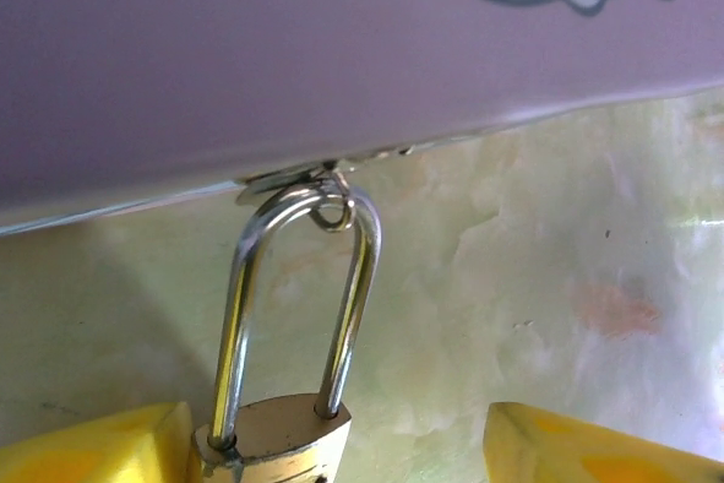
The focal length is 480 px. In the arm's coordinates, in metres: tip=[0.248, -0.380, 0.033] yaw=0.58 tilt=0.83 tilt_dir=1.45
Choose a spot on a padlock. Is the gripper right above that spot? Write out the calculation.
Padlock: at (273, 460)
Spot straight below the gripper: (337, 395)
Error right in the image ~ -0.016 m
Error up in the image ~ -0.008 m
Image right, in the arm's axes = (cos(yaw), sin(yaw)) = (cos(0.58), sin(0.58)) = (0.836, 0.548)
Image up, in the arm's axes = (-sin(yaw), cos(yaw)) = (-0.548, 0.836)
Move = error right * image right + error up * image up = -0.016 * (0.836, 0.548) + (-0.008) * (-0.548, 0.836) = (-0.009, -0.015) m
New position = tip + move = (0.248, -0.380) + (-0.009, -0.015) = (0.239, -0.395) m
Distance to move = sqrt((-0.009)**2 + (-0.015)**2) = 0.017 m
Lined up (within 0.02 m)? 0.017 < 0.02, so yes
